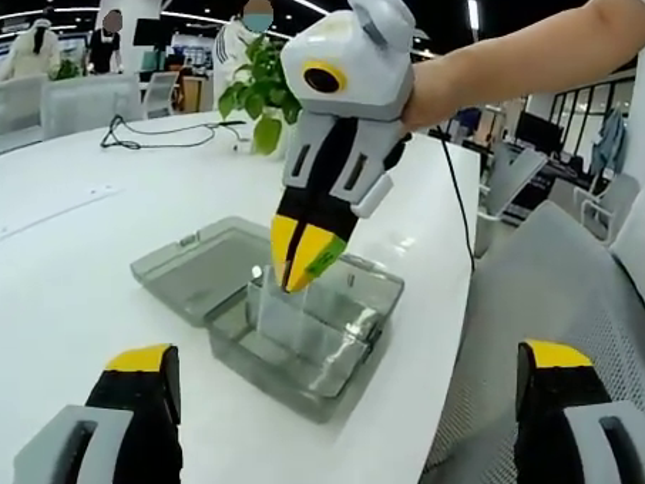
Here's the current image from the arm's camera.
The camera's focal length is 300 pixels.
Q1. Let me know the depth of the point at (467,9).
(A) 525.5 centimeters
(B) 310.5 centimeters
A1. (B) 310.5 centimeters

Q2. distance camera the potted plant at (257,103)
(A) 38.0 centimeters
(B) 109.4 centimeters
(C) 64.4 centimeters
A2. (C) 64.4 centimeters

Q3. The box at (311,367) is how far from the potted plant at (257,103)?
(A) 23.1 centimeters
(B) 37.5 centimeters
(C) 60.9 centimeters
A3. (C) 60.9 centimeters

